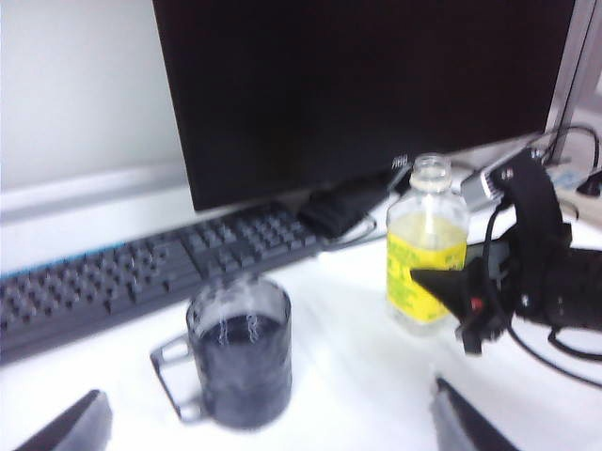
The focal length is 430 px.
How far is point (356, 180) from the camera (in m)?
0.639
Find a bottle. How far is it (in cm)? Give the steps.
Position in the image: (427, 221)
Opposite edges: (388, 244), (466, 244)
Size in the image = 466 − 388 = 78 px
Actual size ≈ 6.4 cm
Depth = focal length × actual size / size in the image = 430 × 6.4 / 78 = 35.3 cm
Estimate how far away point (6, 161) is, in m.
0.464
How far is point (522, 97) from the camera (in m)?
0.603
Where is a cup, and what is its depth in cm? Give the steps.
Position in the image: (254, 354)
Opposite edges: (151, 353), (290, 351)
Size in the image = √((290 − 151)² + (353 − 351)²) = 139 px
Actual size ≈ 9.9 cm
Depth = focal length × actual size / size in the image = 430 × 9.9 / 139 = 30.6 cm
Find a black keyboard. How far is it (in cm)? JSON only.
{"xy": [61, 301], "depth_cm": 43.8}
